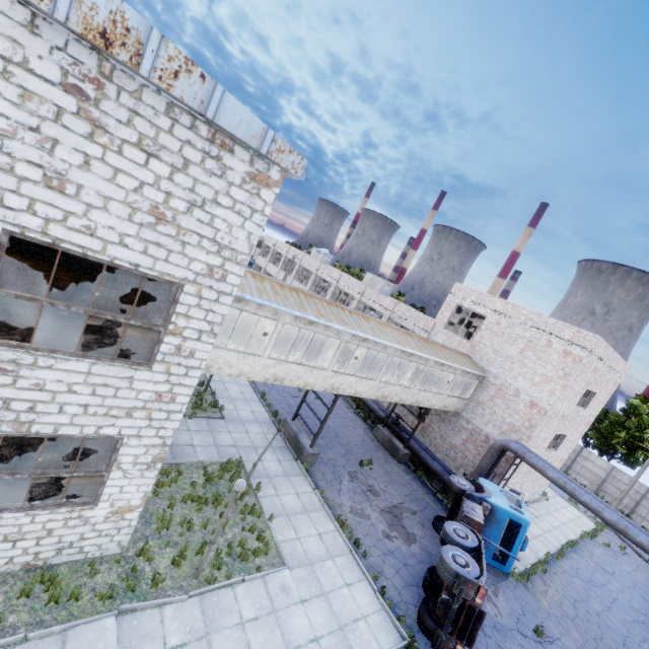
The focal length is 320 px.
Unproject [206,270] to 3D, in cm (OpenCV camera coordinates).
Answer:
(-258, -118, 708)

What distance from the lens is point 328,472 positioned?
55.3 ft

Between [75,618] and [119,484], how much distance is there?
9.33 ft

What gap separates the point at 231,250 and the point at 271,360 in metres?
5.84

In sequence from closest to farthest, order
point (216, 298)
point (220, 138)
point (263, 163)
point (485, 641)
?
1. point (220, 138)
2. point (263, 163)
3. point (216, 298)
4. point (485, 641)

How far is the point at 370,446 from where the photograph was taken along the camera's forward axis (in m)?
21.6

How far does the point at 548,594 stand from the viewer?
1582 centimetres

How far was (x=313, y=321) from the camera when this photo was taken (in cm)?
1248

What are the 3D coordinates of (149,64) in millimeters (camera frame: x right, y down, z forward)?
(-2733, -4064, 5070)

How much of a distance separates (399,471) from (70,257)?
67.1 feet

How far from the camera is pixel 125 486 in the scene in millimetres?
8250

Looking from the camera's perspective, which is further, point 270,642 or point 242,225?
point 270,642

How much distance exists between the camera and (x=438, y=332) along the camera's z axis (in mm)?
25016

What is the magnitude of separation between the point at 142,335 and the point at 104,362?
4539mm

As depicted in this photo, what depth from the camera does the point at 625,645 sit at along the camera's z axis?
1498cm

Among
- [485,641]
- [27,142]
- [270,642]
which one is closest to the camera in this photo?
[27,142]

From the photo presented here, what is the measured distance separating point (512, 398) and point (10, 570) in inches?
895

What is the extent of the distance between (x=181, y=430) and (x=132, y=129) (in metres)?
12.7

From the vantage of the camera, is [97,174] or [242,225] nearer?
[97,174]

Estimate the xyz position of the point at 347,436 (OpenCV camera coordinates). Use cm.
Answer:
(150, 739, 2139)

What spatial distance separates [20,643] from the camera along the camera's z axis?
6684 millimetres

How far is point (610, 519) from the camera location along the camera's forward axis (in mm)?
14039

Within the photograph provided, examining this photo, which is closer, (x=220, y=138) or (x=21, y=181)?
(x=21, y=181)
